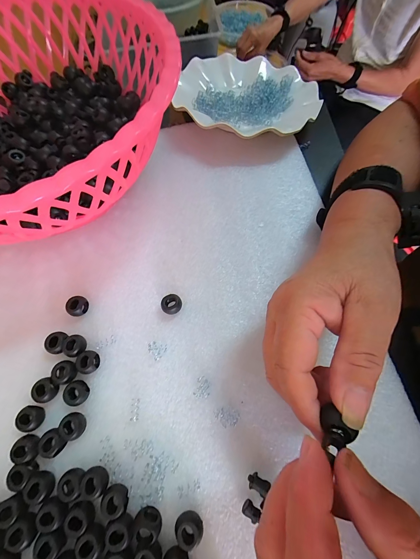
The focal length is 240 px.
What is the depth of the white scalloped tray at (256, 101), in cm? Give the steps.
Edges: (179, 78), (319, 113)
Real size ≈ 18.0 cm
Size in the image = √((319 - 179)² + (113 - 78)²) = 144 px
Depth = focal length · real size / size in the image = 240 · 18.0 / 144 = 30.0 cm
